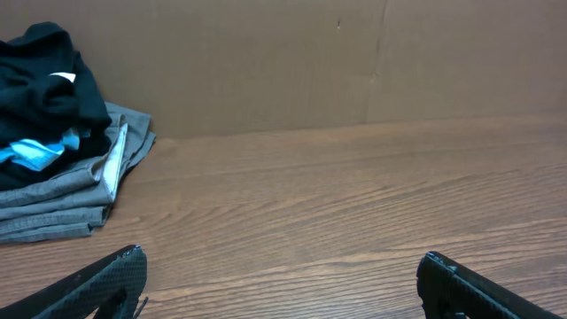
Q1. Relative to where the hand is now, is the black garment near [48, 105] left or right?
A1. left

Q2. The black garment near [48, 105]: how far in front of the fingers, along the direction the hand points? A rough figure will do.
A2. 24 cm

